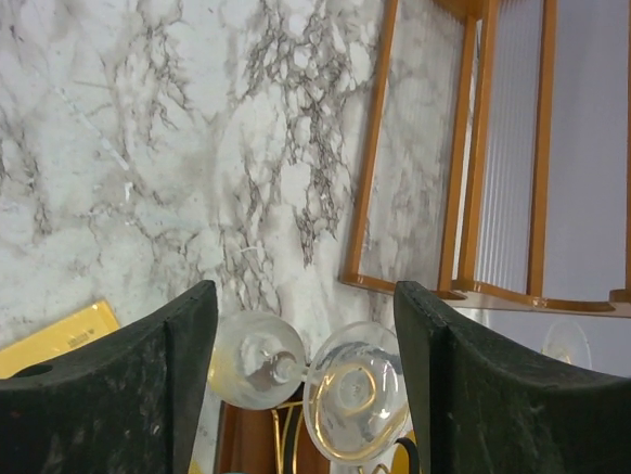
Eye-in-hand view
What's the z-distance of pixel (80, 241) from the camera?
The depth is 38.1 cm.
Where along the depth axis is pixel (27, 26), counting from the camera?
Depth: 37.3 cm.
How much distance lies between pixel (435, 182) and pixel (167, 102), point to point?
About 39.6 cm apart.
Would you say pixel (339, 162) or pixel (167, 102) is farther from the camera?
Pixel (339, 162) lies farther out.
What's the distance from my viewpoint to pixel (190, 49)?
Estimated at 45.1 cm.
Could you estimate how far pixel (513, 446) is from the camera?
It's 6.2 cm away.
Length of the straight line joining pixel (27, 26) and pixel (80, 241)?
Looks like 19.2 cm.
